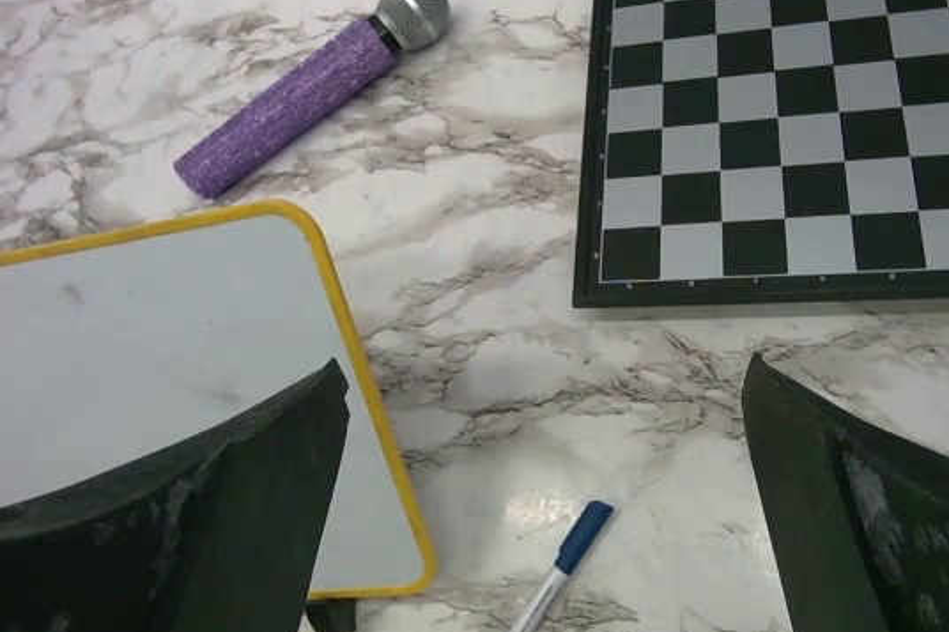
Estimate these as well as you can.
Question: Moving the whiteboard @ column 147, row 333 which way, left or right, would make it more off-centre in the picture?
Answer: Left

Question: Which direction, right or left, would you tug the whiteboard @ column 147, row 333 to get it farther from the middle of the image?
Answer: Left

